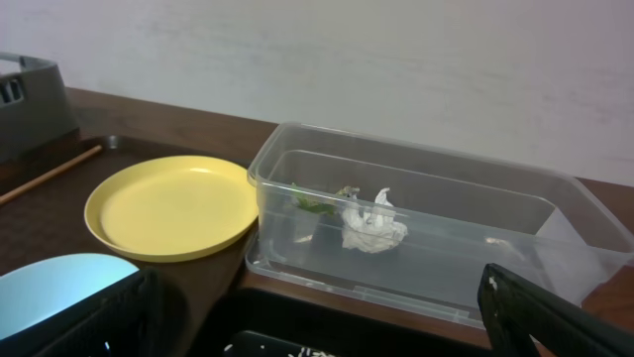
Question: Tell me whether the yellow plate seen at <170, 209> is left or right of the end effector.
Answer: left

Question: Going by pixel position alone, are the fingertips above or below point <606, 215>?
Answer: below

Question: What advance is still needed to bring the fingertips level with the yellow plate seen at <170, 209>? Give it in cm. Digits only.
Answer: 24.5

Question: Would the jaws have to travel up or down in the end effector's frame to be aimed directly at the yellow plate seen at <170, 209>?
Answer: down

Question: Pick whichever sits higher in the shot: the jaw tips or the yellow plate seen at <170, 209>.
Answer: the yellow plate seen at <170, 209>

